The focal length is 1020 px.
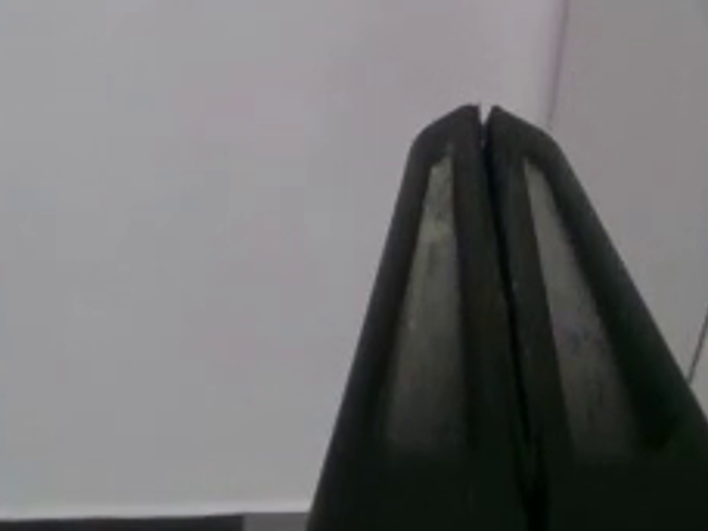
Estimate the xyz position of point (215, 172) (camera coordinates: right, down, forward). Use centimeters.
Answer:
(-9.1, -6.3, 67.3)

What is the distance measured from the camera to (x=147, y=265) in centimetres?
72.9

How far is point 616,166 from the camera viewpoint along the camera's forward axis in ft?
1.575

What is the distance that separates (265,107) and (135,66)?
0.275 feet

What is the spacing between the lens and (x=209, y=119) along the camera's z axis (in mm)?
644

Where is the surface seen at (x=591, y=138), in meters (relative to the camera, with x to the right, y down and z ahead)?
(0.126, -0.068, 0.526)

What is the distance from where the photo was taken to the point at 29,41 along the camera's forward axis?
603 millimetres

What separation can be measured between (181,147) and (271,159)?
59 mm

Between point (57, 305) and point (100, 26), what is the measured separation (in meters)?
0.241

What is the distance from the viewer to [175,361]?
2.627 ft

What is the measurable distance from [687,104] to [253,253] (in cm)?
40.5

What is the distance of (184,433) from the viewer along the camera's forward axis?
2.832 ft

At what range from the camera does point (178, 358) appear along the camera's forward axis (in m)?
0.798

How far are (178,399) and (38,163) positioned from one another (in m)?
0.249

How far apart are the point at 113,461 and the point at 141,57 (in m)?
0.408

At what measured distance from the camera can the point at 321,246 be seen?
0.720m

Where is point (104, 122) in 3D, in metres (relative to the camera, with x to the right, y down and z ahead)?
(-0.159, -0.092, 0.644)

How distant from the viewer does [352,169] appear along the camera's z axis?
67.2 cm
